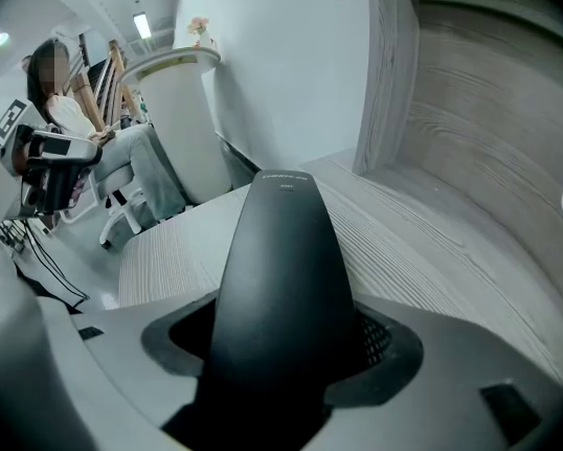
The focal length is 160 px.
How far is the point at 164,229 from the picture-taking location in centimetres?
16.8

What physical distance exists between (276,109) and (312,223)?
607 mm

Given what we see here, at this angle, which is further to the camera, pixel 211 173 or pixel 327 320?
pixel 211 173

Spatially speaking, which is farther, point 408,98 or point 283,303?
point 408,98

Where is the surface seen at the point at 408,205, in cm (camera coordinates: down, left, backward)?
(-2.2, -16.0, -16.6)

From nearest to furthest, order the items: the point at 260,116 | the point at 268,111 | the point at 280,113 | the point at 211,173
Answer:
the point at 280,113
the point at 268,111
the point at 260,116
the point at 211,173

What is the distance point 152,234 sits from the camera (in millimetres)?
163

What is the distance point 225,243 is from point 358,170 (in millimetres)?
202

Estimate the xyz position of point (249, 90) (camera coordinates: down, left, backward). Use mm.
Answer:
(-645, 154, -597)

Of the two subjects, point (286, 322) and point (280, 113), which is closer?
point (286, 322)

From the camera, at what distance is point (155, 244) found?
0.505 ft

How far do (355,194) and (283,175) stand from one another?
110mm

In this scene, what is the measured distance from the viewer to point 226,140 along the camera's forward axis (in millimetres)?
1347

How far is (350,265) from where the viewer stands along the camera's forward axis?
12.9 centimetres

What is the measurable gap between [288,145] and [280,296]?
2.024ft

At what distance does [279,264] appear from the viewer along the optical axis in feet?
0.287

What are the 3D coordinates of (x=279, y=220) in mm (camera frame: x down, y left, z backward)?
(-3, 1, -104)

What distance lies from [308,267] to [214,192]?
87.4 cm

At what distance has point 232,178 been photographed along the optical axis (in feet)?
3.605

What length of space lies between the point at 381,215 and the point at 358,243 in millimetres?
53

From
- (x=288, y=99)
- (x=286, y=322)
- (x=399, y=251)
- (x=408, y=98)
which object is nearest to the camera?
(x=286, y=322)

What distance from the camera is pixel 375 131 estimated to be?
16.9cm

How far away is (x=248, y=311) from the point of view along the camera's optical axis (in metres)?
0.071
